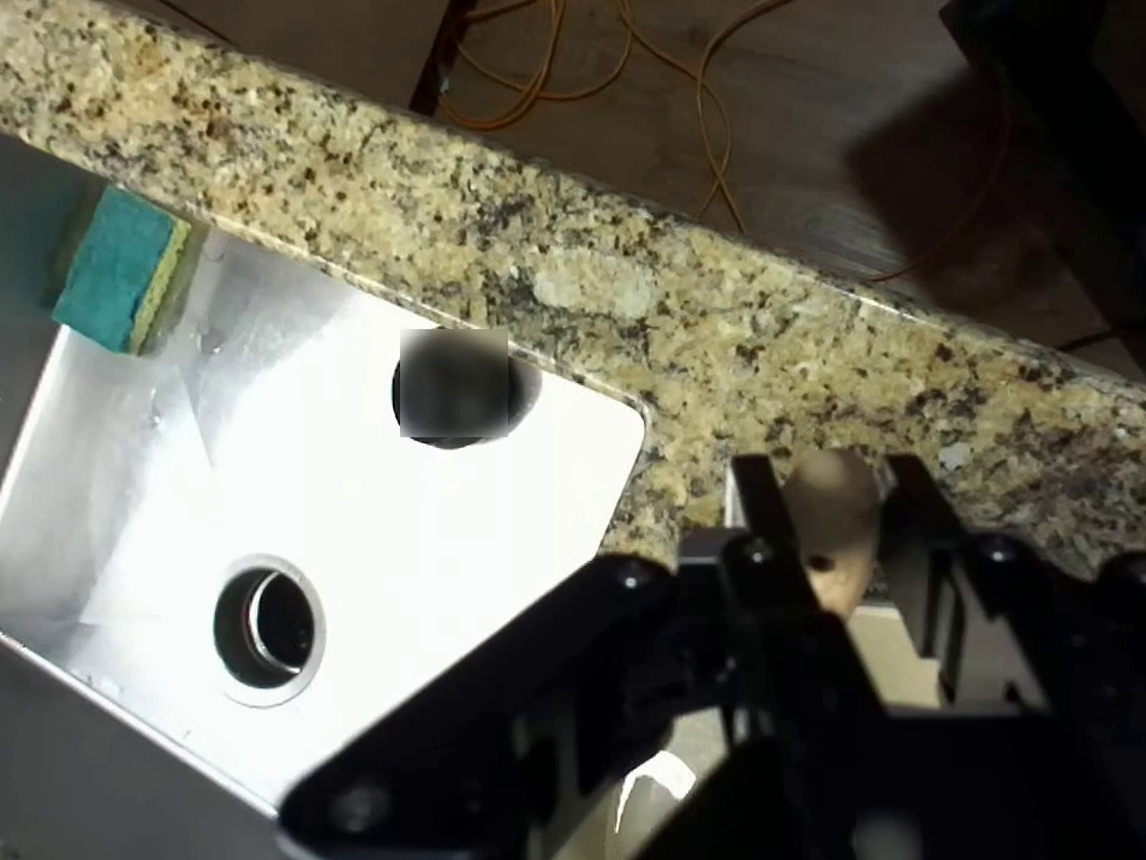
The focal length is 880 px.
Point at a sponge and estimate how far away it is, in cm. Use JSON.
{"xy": [126, 256], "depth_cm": 66.2}
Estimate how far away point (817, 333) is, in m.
0.397
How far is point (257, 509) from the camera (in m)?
0.663
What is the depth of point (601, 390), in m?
0.424
